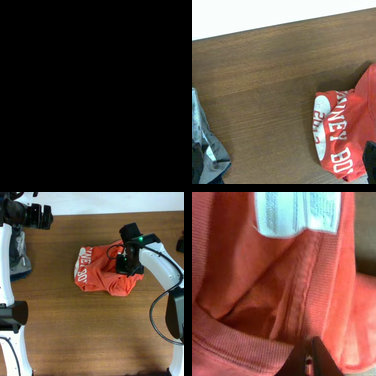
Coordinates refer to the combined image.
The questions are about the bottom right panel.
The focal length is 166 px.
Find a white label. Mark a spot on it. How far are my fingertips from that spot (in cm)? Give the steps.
Where the fingertips would meet: at (308, 344), depth ≈ 9.5 cm
White label: at (298, 212), depth ≈ 11.4 cm
Forward = object depth - fingertip depth = 11.4 - 9.5 = 1.9 cm
Right of the fingertips ≈ -0.7 cm
Down from the fingertips ≈ -8.4 cm
Total distance = √(forward² + right² + down²) = √(1.9² + (-0.7)² + (-8.4)²) = 8.6 cm
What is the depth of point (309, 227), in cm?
11.5
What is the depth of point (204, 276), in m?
0.130
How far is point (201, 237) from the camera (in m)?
0.123
